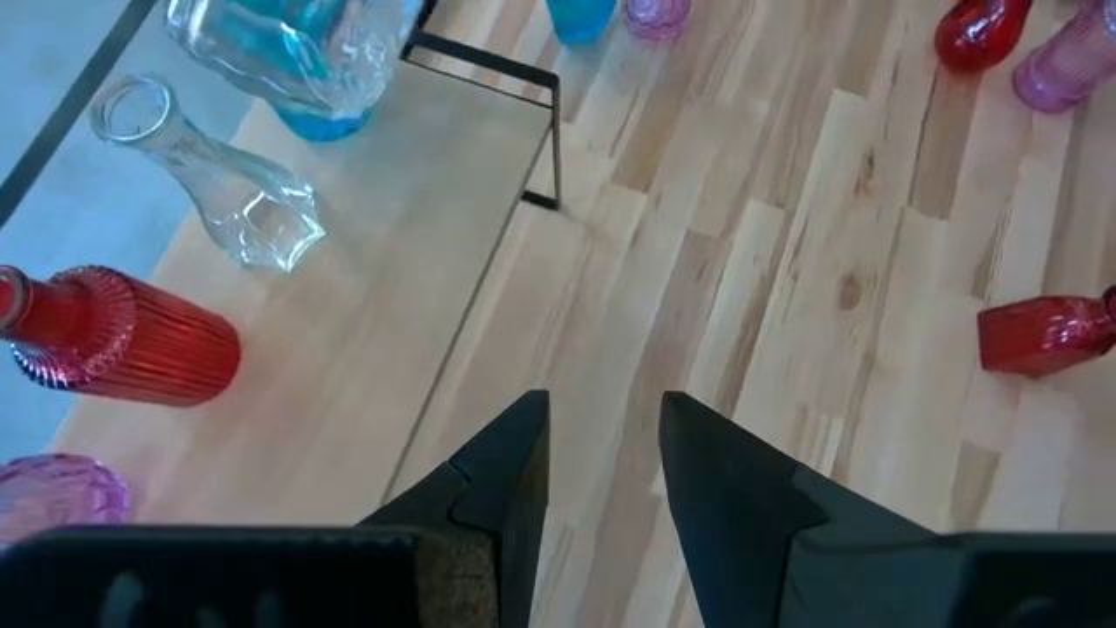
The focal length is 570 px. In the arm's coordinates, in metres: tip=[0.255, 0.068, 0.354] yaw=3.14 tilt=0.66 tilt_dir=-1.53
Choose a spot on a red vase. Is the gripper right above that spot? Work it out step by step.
Red vase: pixel (110, 339)
Where the gripper would land: (592, 480)
Error right in the image ≈ -0.218 m
Error up in the image ≈ 0.053 m
Image right, in the arm's axes = (cos(yaw), sin(yaw)) = (cos(3.14), sin(3.14)) = (-1.000, 0.002)
Image up, in the arm's axes = (-sin(yaw), cos(yaw)) = (-0.002, -1.000)
Move = error right * image right + error up * image up = -0.218 * (-1.000, 0.002) + 0.053 * (-0.002, -1.000) = (0.218, -0.053) m
Goal = tip + move = (0.255, 0.068) + (0.218, -0.053) = (0.473, 0.015) m
Distance to move = sqrt(0.218^2 + (-0.053)^2) = 0.224 m
Lined up (within 0.02 m)? 0.224 >= 0.02, so no
